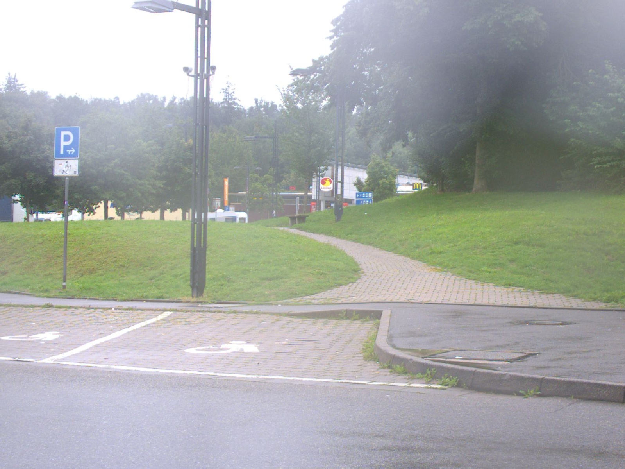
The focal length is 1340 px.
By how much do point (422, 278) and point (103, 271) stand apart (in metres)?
7.00

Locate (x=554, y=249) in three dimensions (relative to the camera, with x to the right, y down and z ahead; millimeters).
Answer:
(5140, 313, 28396)

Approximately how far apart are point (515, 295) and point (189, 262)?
792 centimetres

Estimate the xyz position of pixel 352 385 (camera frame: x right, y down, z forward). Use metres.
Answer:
(0.37, 1.40, 12.45)

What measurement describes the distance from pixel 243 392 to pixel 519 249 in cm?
1735

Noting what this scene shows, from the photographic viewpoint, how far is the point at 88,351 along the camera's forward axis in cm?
1584

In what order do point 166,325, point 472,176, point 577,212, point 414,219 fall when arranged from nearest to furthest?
point 166,325
point 577,212
point 414,219
point 472,176

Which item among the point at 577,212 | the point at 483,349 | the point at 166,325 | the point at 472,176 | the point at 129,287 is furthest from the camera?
the point at 472,176

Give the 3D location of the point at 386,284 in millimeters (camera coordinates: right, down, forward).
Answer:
(1331, 892, 24027)

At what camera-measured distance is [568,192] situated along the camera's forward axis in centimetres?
4282

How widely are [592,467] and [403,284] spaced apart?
15802mm

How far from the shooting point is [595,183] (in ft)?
142

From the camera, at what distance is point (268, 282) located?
80.4 feet

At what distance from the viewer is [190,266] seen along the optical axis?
88.0ft

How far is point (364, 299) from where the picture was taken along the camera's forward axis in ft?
71.7

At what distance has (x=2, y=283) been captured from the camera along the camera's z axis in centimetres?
2788

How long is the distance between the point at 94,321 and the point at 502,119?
2738cm

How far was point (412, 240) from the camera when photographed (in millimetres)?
35162

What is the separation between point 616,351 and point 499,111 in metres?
32.6

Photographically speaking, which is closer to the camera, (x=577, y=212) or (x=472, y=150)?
(x=577, y=212)

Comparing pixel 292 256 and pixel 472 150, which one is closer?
pixel 292 256

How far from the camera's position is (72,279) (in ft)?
90.9

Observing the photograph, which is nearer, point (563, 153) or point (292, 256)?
point (292, 256)
